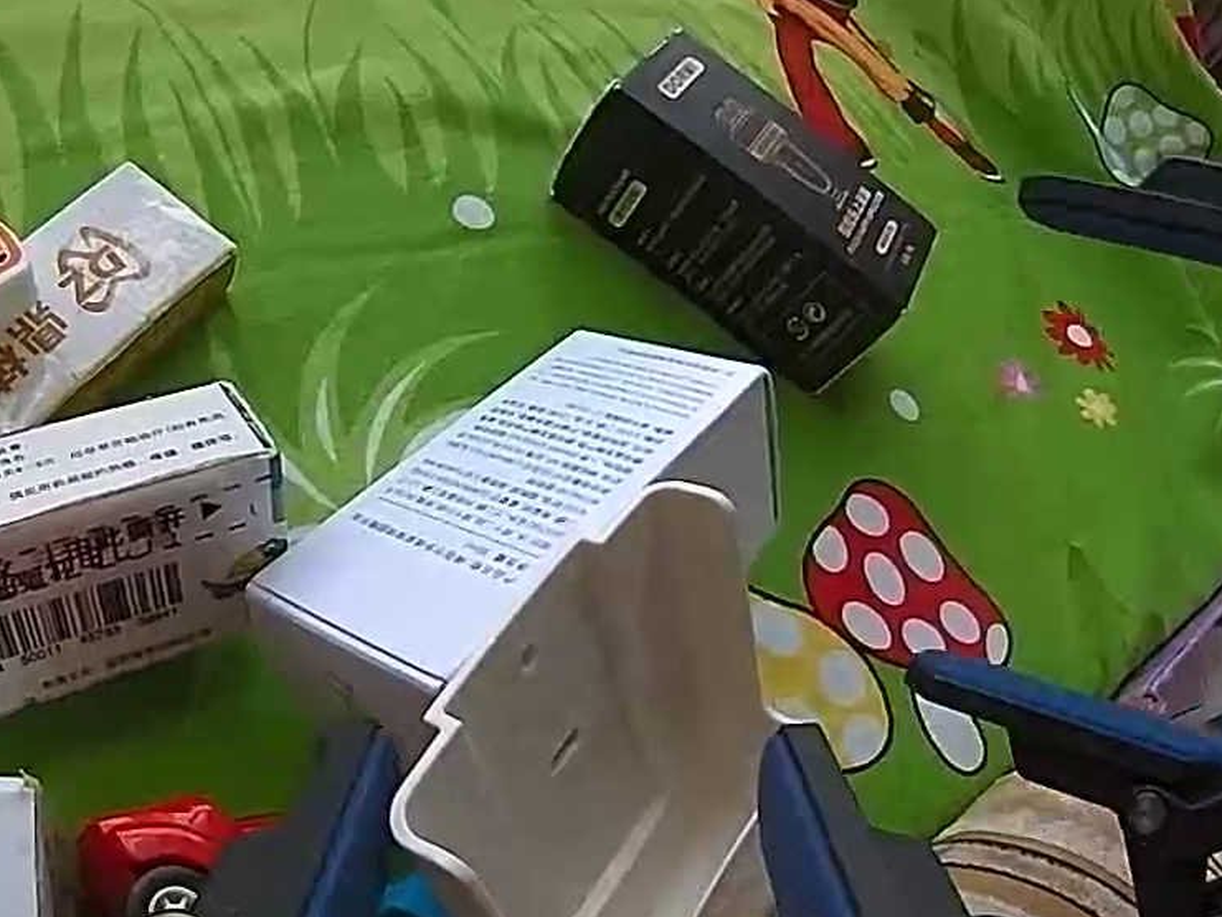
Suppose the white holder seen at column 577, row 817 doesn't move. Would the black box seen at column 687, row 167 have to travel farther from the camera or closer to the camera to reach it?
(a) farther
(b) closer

(b)

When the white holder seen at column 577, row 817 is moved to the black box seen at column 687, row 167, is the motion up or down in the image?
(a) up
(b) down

(a)

